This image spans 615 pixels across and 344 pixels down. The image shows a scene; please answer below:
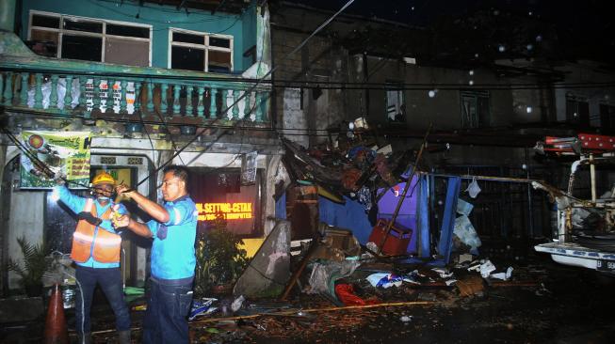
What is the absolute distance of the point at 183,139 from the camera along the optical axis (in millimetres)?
8570

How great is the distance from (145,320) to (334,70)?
1363 cm

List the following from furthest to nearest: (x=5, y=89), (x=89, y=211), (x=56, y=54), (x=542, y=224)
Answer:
(x=542, y=224) → (x=56, y=54) → (x=5, y=89) → (x=89, y=211)

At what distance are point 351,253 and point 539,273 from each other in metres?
5.06

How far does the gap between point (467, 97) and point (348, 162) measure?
10.5 metres

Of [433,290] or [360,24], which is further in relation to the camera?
[360,24]

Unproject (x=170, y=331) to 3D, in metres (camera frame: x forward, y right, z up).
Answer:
(4.00, -1.47, -1.72)

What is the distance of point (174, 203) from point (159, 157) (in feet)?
15.7

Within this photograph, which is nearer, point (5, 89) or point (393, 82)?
point (5, 89)

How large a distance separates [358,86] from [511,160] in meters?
8.84

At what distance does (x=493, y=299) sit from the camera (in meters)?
8.06

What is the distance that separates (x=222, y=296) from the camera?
7.89 metres

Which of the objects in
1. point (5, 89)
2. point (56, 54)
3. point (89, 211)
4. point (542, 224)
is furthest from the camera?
point (542, 224)

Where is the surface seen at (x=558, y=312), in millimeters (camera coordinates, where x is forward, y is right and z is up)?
(7148, 4831, -2705)

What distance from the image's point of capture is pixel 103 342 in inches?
214

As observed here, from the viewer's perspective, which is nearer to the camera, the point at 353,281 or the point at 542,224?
the point at 353,281

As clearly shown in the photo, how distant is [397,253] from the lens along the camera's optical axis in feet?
36.3

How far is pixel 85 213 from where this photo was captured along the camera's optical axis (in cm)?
490

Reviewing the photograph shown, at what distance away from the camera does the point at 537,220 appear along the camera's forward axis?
54.8 feet

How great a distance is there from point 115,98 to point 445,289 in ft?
28.4

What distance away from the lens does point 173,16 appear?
1048 centimetres

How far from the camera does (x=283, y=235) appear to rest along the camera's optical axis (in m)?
8.30

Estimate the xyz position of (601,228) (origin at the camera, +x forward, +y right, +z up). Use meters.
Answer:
(7.22, 5.70, -1.11)
